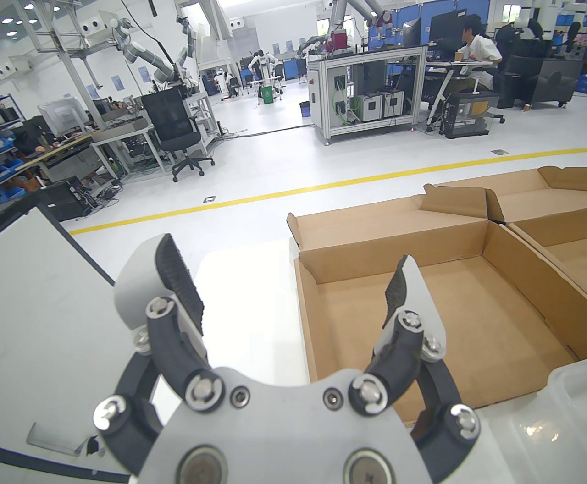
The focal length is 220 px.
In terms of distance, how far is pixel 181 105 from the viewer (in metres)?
2.675

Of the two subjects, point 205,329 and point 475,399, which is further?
point 205,329

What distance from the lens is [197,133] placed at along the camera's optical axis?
276.7cm

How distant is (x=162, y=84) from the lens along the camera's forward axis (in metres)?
3.180

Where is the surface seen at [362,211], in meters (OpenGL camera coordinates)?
(0.199, 0.088, -0.570)

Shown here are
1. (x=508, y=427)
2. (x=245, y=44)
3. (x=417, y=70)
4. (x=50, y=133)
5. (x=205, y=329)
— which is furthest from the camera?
(x=245, y=44)

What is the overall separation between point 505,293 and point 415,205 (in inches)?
11.81

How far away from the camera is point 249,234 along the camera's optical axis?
1.716 meters

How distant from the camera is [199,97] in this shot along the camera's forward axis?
3.324m

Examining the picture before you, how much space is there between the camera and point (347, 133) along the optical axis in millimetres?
3065

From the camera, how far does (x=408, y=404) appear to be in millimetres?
224

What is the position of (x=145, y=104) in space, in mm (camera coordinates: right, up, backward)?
(-1735, 1744, -2593)

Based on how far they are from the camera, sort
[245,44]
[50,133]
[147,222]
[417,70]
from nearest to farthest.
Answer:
[147,222], [417,70], [50,133], [245,44]

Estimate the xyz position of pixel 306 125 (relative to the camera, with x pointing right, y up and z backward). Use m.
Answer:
(0.358, 2.046, -3.712)

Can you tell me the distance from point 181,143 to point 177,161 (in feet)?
2.236

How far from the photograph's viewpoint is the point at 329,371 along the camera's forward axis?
0.774ft

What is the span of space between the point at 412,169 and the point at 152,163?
149.12 inches

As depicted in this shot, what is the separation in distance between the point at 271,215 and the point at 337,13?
2.644 meters

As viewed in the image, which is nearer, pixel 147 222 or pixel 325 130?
pixel 147 222

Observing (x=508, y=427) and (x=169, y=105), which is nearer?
(x=508, y=427)

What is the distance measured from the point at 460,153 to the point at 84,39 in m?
5.517

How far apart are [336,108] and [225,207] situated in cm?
196.2

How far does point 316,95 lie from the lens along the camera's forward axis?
2.782m
